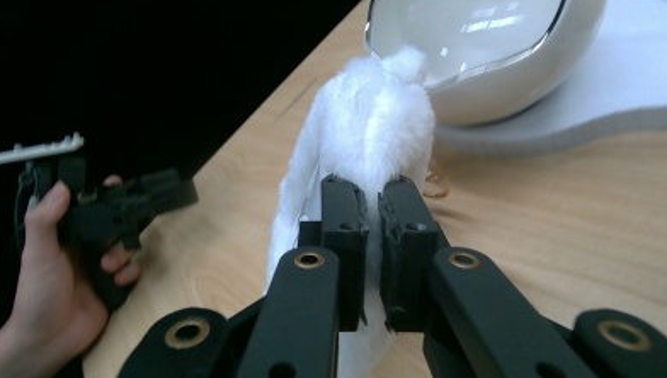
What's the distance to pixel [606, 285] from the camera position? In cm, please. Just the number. 16.2
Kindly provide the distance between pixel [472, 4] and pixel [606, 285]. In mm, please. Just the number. 203
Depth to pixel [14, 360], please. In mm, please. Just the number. 313
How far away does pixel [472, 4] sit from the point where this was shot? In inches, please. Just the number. 10.3
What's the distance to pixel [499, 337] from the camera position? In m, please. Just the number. 0.053
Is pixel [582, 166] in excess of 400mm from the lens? No.
